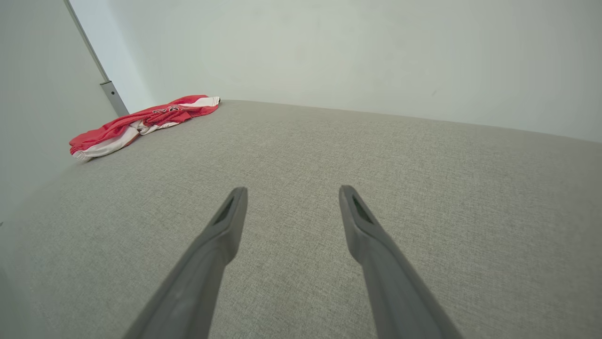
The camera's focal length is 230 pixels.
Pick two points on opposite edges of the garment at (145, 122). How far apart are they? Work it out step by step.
Real size ≈ 28.8 cm
Edges: (70, 152), (211, 97)
Apparent size = √((211 − 70)² + (152 − 97)²) = 151 px
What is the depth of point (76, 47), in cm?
79.2
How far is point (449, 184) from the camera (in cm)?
22.0
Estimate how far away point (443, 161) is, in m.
0.252
